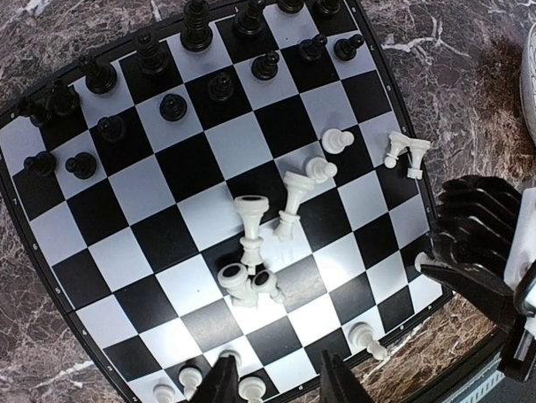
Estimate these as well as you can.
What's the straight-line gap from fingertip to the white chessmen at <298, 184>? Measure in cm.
The gap between the jaw tips and the white chessmen at <298, 184> is about 10.2 centimeters.
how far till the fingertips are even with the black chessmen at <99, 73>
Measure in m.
To be level with the black chessmen at <99, 73>, the gripper must still advance 0.090 meters.
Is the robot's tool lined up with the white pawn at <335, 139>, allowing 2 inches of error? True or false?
false
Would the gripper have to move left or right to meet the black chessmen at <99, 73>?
Relative to the gripper, the black chessmen at <99, 73> is on the left.
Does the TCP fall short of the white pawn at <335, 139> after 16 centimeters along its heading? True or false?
false
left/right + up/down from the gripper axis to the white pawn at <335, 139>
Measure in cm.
The in-plane displacement from the gripper axis to the white pawn at <335, 139> amounts to 3.5 centimeters to the right and 5.2 centimeters up.
